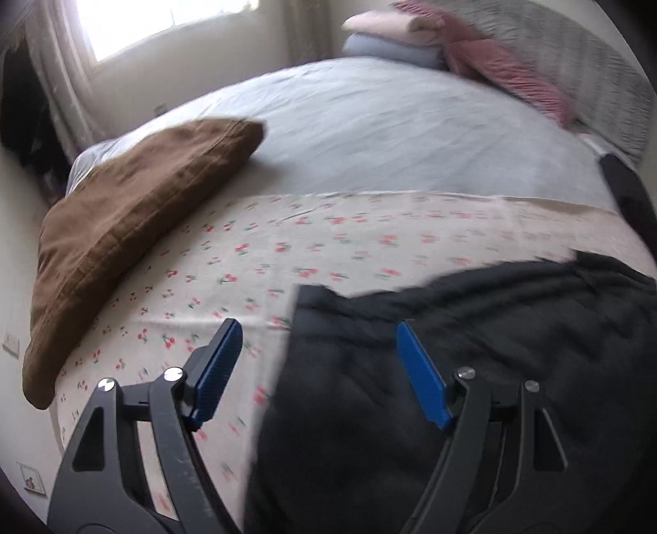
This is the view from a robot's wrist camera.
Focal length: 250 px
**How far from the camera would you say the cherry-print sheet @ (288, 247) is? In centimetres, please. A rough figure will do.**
about 25 cm

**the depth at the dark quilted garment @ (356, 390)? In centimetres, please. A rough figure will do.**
about 16 cm

